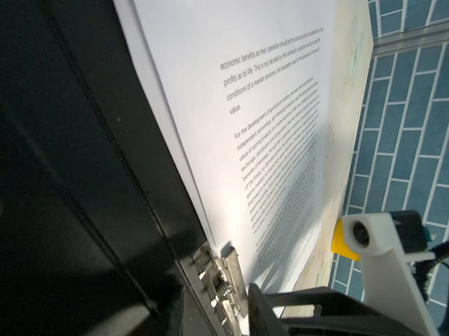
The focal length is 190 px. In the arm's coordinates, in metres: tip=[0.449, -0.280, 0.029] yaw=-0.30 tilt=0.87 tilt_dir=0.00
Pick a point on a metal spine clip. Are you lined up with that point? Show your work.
Metal spine clip: at (228, 276)
Spot straight below the gripper: (197, 279)
Error right in the picture ≈ 0.023 m
Error up in the picture ≈ -0.012 m
Picture right, in the arm's axes = (cos(yaw), sin(yaw)) = (cos(-0.30), sin(-0.30)) = (0.955, -0.296)
Picture up, in the arm's axes = (-sin(yaw), cos(yaw)) = (0.296, 0.955)
Move = error right · picture right + error up · picture up = 0.023 · (0.955, -0.296) + (-0.012) · (0.296, 0.955) = (0.018, -0.018) m
Target = tip + move = (0.449, -0.280) + (0.018, -0.018) = (0.467, -0.298) m
Distance to move = √(0.018² + (-0.018)²) = 0.025 m
Lined up (within 0.02 m)? 0.025 ≥ 0.02, so no
